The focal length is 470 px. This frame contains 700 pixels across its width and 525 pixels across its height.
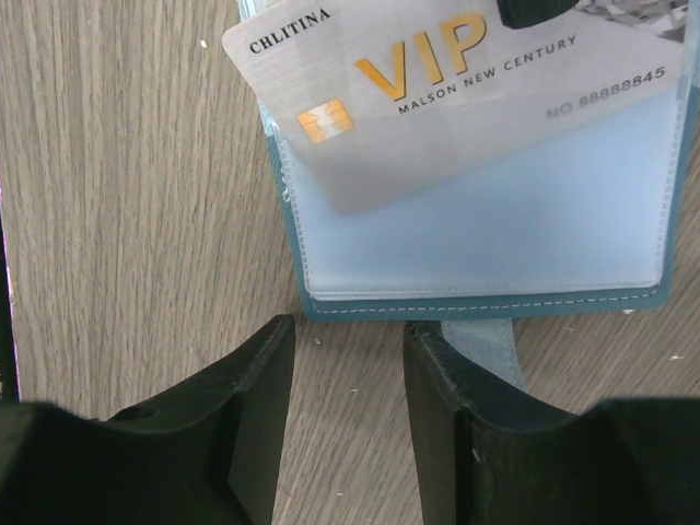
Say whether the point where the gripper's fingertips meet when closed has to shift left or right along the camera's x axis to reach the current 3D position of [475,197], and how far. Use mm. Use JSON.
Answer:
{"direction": "right", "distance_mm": 33}

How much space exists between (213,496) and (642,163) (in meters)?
0.114

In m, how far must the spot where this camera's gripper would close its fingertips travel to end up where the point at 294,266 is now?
0.027

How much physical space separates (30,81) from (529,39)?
0.418ft

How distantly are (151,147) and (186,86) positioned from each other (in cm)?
2.0

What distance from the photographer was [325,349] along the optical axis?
0.516ft

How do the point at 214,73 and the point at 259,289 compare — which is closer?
the point at 214,73

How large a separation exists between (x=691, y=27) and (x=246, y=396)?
11.6cm

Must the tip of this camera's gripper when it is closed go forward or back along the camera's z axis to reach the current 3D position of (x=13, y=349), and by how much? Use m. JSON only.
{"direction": "forward", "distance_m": 0.027}

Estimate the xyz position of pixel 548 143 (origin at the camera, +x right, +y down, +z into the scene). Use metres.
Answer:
(0.047, -0.028, 0.111)

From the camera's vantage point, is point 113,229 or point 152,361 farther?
point 152,361

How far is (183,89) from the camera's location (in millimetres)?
124

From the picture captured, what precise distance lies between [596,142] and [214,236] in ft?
0.347

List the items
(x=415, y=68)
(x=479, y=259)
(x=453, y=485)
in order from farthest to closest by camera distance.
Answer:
(x=479, y=259) → (x=415, y=68) → (x=453, y=485)

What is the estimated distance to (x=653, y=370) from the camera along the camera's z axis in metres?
0.146

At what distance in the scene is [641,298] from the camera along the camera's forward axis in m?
0.126

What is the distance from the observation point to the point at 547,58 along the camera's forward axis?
100mm

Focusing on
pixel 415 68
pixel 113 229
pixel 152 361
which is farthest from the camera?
pixel 152 361

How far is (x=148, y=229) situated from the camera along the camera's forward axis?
0.473ft

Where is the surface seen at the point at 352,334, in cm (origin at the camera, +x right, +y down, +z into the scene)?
(0.1, 2.3, 15.3)

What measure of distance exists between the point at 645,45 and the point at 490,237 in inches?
2.09

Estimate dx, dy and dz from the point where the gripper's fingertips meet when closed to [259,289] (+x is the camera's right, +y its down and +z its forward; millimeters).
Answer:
(-27, -11, 0)

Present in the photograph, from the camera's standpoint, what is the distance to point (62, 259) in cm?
15.3

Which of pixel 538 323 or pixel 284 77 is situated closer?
pixel 284 77

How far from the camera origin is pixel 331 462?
18.2 centimetres

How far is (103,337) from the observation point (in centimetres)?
16.7

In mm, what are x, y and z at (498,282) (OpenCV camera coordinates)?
(40, 6, 128)
